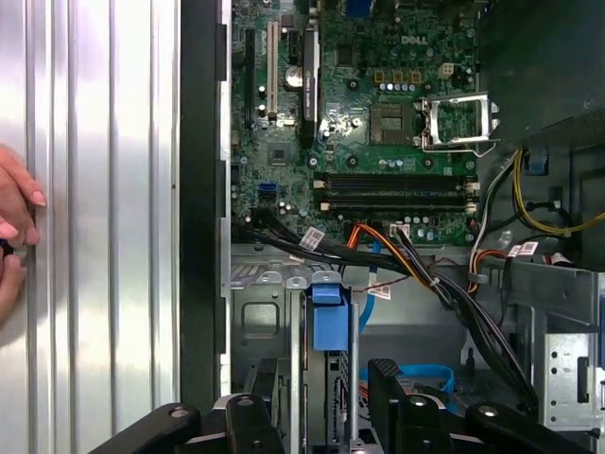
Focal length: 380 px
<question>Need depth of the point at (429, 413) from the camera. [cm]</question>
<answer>Maybe 10.7 cm.</answer>
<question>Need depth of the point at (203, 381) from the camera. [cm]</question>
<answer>Maybe 20.2 cm.</answer>
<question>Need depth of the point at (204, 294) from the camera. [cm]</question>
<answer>Maybe 20.2 cm.</answer>
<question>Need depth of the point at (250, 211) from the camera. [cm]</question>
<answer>Maybe 33.2 cm.</answer>
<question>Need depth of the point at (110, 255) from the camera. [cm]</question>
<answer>Maybe 37.1 cm.</answer>
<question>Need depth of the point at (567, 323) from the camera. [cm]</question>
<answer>Maybe 25.1 cm.</answer>
